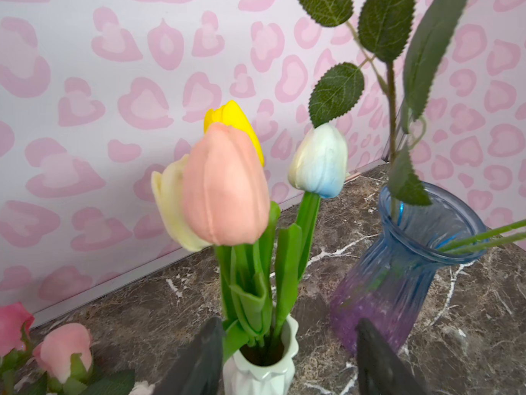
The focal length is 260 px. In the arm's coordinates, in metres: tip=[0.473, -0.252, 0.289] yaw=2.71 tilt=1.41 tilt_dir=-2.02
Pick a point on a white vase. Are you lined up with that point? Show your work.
White vase: at (259, 378)
Going straight down, the gripper lands: below the picture
Gap right in the picture ≈ -0.008 m
Gap up in the picture ≈ 0.018 m
Picture right, in the arm's axes = (cos(yaw), sin(yaw)) = (cos(2.71), sin(2.71)) = (-0.908, 0.418)
Picture up, in the arm's axes = (-sin(yaw), cos(yaw)) = (-0.418, -0.908)
Move = gap right × picture right + gap up × picture up = -0.008 × (-0.908, 0.418) + 0.018 × (-0.418, -0.908) = (0.000, -0.020) m
Goal = tip + move = (0.473, -0.252) + (0.000, -0.020) = (0.473, -0.272) m
Distance to move = √(0.000² + (-0.020)²) = 0.02000 m
Lined up (within 0.02 m)? 0.02000 ≥ 0.02, so no
